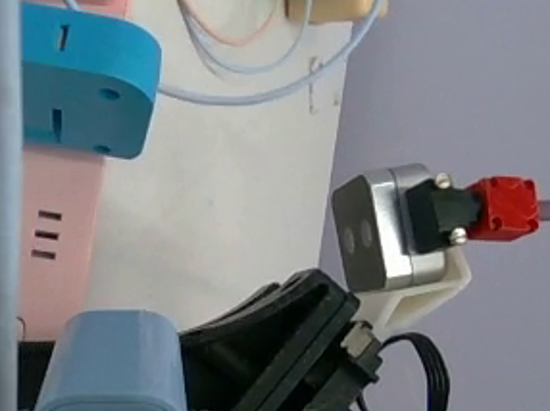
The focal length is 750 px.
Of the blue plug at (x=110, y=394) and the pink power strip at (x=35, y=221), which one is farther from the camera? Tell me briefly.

The pink power strip lies farther out.

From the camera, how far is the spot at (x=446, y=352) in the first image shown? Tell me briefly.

Approximately 27.0 inches.

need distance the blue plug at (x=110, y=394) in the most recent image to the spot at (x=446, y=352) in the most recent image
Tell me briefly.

Somewhere around 24.0 inches.

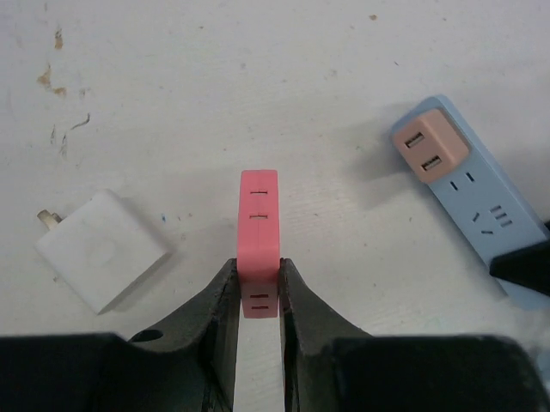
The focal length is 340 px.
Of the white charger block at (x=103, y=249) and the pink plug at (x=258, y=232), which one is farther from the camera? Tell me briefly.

That's the white charger block.

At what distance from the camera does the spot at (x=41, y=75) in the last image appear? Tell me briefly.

Close to 9.3 inches.

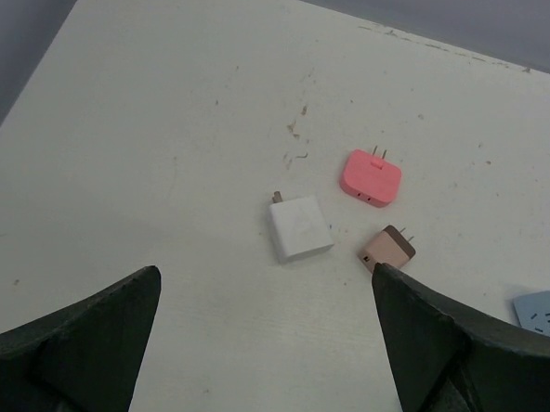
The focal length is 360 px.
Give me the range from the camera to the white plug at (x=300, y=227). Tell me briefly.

It's about 13.9 inches away.

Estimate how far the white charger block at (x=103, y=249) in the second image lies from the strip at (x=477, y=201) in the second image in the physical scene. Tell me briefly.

Straight line: 9.9 inches.

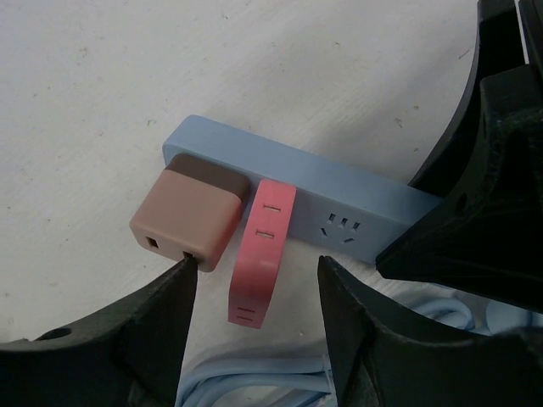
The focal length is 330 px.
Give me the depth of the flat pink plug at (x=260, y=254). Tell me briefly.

Estimated at 4.9 inches.

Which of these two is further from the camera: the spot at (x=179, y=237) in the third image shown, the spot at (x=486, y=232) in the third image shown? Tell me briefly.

The spot at (x=486, y=232) in the third image shown is the more distant one.

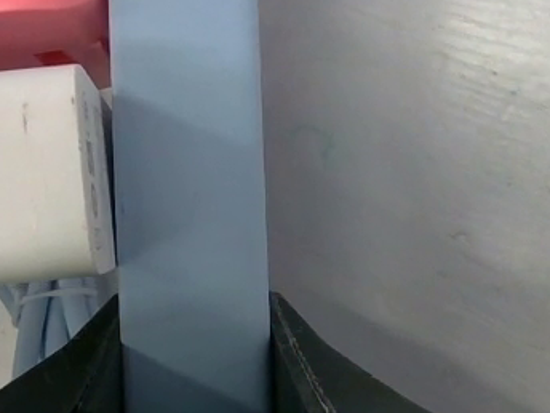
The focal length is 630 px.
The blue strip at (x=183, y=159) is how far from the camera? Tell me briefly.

The blue strip at (x=183, y=159) sits about 4.3 inches away.

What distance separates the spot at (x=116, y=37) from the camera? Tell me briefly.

Roughly 4.2 inches.

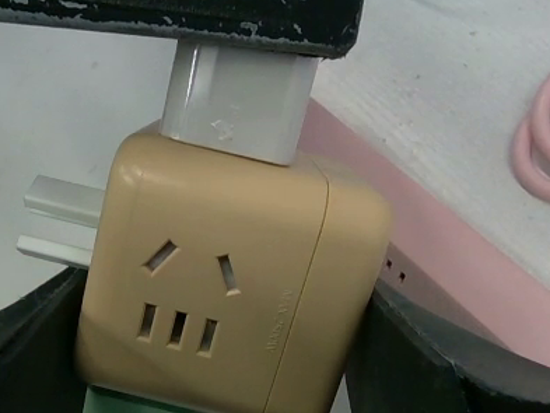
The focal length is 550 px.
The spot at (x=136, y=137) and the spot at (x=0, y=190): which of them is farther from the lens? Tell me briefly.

The spot at (x=0, y=190) is further away.

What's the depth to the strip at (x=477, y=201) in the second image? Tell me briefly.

Somewhere near 9.5 inches.

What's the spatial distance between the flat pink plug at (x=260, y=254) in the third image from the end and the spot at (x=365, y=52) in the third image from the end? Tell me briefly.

Approximately 6.3 inches.

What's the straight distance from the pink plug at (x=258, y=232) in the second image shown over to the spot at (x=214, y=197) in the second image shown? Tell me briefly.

Around 4.5 inches, point to point.

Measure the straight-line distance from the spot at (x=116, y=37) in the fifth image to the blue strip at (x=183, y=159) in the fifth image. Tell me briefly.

I get 0.9 inches.

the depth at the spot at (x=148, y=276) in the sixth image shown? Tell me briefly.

About 4.2 inches.

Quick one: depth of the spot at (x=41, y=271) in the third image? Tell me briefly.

13.0 inches or so.

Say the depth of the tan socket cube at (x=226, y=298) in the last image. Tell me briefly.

I'd estimate 4.3 inches.

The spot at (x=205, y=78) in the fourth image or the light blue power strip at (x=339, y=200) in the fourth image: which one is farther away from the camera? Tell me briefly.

The spot at (x=205, y=78) in the fourth image, by depth.

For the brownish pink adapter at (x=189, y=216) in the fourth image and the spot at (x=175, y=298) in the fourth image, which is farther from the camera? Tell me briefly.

The brownish pink adapter at (x=189, y=216) in the fourth image is more distant.

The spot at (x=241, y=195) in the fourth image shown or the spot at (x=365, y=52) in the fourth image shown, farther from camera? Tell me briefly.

The spot at (x=365, y=52) in the fourth image shown, by depth.

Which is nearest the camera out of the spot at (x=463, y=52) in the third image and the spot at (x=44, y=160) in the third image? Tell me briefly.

The spot at (x=44, y=160) in the third image, by the look of it.

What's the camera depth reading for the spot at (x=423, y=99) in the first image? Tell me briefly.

Approximately 29.6 inches.

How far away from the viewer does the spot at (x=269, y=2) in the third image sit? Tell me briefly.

The camera is 20.6 inches from the spot at (x=269, y=2) in the third image.

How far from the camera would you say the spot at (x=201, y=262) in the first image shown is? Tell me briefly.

The camera is 17.2 inches from the spot at (x=201, y=262) in the first image shown.

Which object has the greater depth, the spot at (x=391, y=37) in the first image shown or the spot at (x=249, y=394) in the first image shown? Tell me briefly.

Probably the spot at (x=391, y=37) in the first image shown.

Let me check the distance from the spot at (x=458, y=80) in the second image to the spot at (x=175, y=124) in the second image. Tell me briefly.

Approximately 9.8 inches.

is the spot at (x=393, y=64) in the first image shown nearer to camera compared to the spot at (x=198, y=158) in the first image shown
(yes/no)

No.

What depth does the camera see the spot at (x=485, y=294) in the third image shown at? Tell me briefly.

I'd say 15.3 inches.

